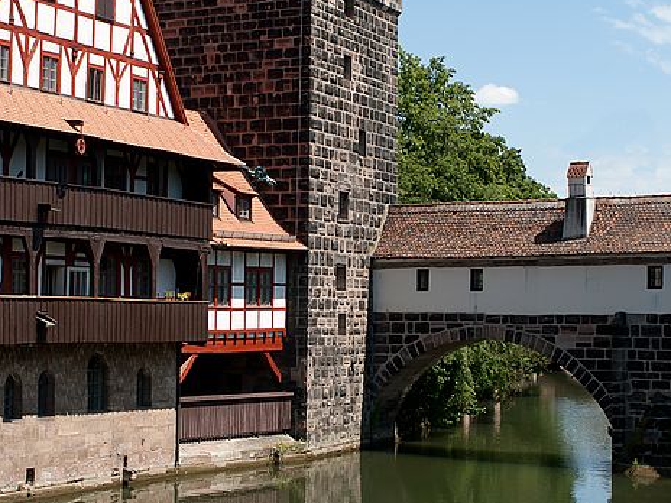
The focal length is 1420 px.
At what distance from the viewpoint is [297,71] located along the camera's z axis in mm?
37062

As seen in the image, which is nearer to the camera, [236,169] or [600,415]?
[236,169]

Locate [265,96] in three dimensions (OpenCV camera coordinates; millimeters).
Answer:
(-1860, -4123, 37471)

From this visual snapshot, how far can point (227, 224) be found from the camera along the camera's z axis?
34.9 meters

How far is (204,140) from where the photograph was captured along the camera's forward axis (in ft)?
108

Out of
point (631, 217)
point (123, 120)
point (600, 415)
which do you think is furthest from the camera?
point (600, 415)

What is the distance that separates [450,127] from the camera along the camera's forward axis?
2092 inches

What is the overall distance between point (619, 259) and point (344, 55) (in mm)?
9399

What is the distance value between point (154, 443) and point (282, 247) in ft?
21.0

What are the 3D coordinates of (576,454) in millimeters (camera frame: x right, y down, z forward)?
(6555, 5528, 39032)

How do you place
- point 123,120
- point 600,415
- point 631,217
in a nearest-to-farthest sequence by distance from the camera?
1. point 123,120
2. point 631,217
3. point 600,415

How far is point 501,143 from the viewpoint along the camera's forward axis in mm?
60831

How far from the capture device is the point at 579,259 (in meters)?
35.3

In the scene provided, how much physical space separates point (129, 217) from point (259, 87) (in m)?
8.69

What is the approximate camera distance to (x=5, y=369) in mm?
28053

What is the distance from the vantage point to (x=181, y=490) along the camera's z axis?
31120 millimetres

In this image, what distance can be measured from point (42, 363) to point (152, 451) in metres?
4.28

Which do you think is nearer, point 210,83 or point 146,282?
point 146,282

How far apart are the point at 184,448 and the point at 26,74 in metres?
9.93

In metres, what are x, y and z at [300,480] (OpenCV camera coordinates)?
(-0.84, 5.37, 33.48)

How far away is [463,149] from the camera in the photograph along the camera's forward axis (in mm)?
53082

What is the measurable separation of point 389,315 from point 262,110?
6634 millimetres
